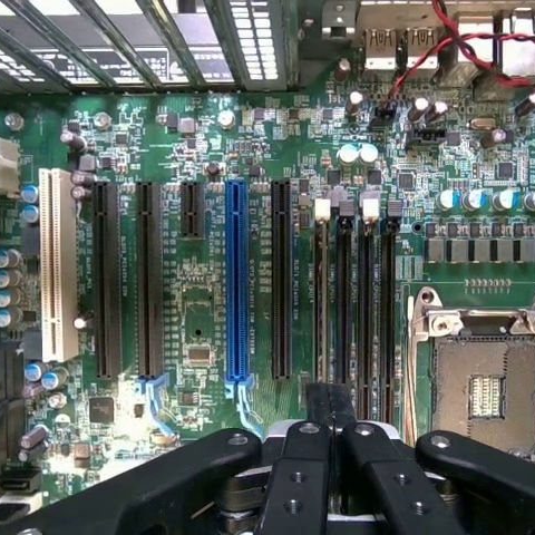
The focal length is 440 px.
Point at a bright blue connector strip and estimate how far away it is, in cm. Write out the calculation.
Location: (236, 188)
Edges: (236, 180), (236, 382)
Span in the image = 382 − 180 = 202 px
True span ≈ 9.1 cm
Depth = focal length × true span / span in the image = 440 × 9.1 / 202 = 19.8 cm
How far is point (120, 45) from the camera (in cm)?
16.0
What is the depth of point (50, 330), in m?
0.191
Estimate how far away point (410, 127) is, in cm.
19.7
